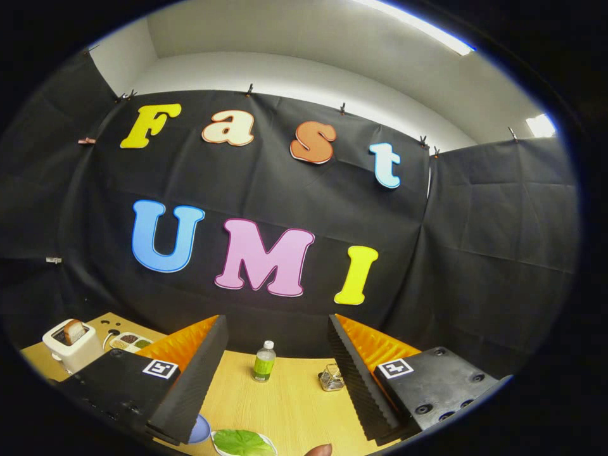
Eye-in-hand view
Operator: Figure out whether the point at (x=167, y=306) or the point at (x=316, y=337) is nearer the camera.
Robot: the point at (x=167, y=306)
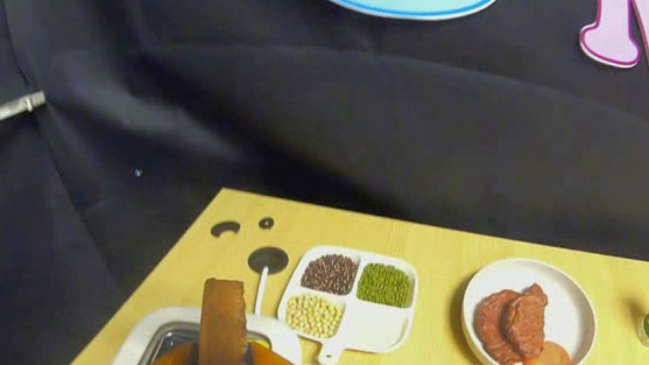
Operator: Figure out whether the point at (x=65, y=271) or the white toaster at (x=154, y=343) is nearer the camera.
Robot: the white toaster at (x=154, y=343)
